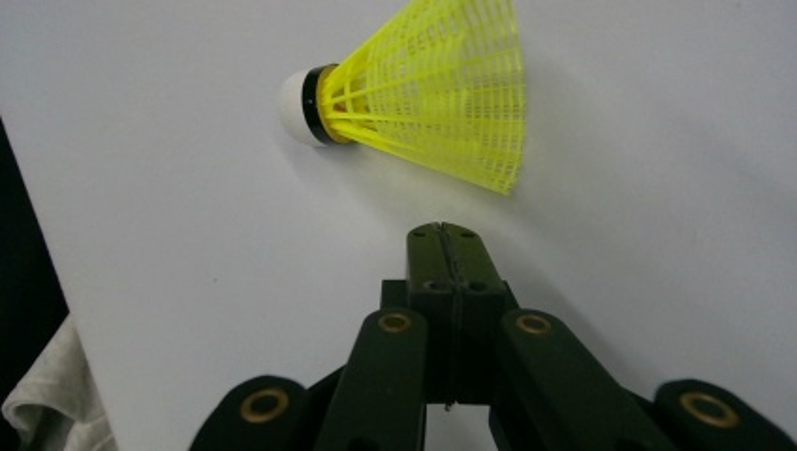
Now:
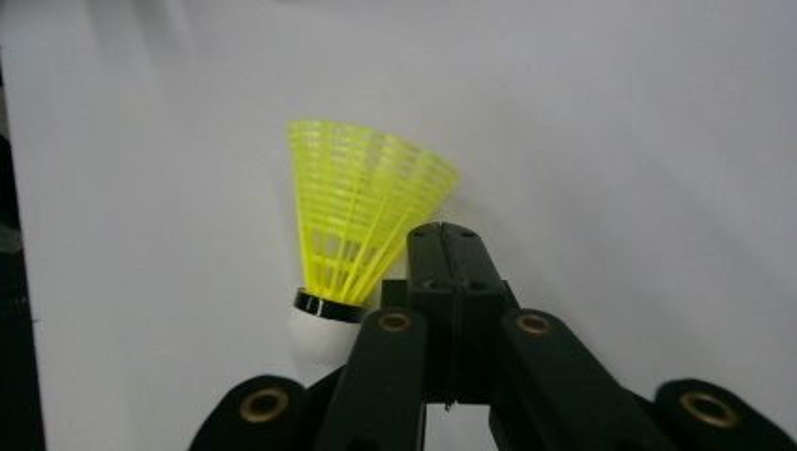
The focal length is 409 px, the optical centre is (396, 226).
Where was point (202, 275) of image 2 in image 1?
[132, 29]
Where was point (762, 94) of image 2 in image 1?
out of view
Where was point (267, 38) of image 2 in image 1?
out of view
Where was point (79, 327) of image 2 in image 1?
[27, 91]
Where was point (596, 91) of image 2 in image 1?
out of view
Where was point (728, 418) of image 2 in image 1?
on the gripper
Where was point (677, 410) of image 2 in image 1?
on the gripper
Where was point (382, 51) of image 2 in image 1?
out of view
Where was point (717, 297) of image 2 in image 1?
out of view
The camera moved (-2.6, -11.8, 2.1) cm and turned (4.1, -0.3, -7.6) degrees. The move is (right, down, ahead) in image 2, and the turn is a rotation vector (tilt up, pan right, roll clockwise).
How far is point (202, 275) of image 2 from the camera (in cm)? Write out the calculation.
Same point in image 1: (132, 29)
Lens distortion: small
Without the rotation = (132, 29) rotated by (-4.1, 0.3, 7.6) degrees = (169, 33)
Disparity in y = 33 - 275 = -242 px
Pixels from centre = 33 - 226 = -193 px
Depth = (focal length * move down - pixels from centre * move ahead) / disparity = (409 * (-11.8) - (-193) * 2.1) / (-242) = (-4826.2 - (-405.3)) / (-242) = -4420.9 / (-242) = 18.3 cm
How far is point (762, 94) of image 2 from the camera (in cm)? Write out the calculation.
Same point in image 1: out of view, so can't triangulate
Estimated depth ≈ 17.7 cm
